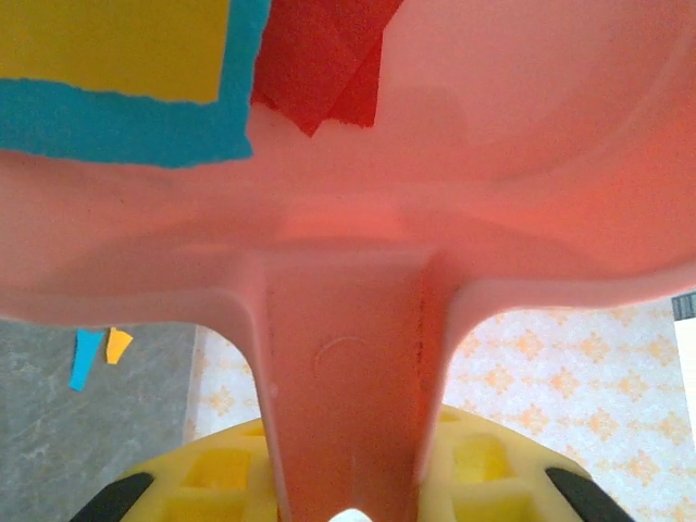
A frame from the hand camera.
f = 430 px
the surface at <114, 168> range from camera - 7.7 cm.
range the surface at <257, 119> to the surface at <639, 48> - 6.6 cm.
the surface at <257, 119> camera range - 7.5 cm.
closer to viewer the surface at <593, 423> vs the surface at <201, 234> - The surface at <201, 234>.
viewer distance to the surface at <430, 30> - 7.2 cm.
